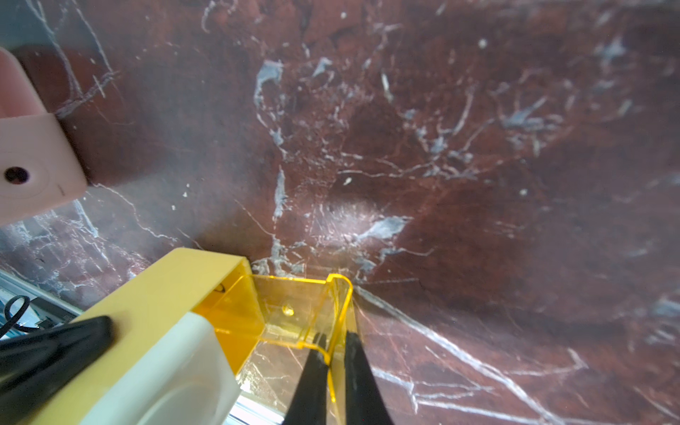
further back: the spot at x=443, y=364 or the spot at x=104, y=183: The spot at x=104, y=183
further back: the spot at x=386, y=220 or the spot at x=158, y=240: The spot at x=158, y=240
further back: the spot at x=63, y=75 or the spot at x=465, y=316: The spot at x=63, y=75
camera range to the spot at x=78, y=181: 14.3 cm
point-to-point distance the spot at x=465, y=316–the spot at x=63, y=75: 21.2 cm
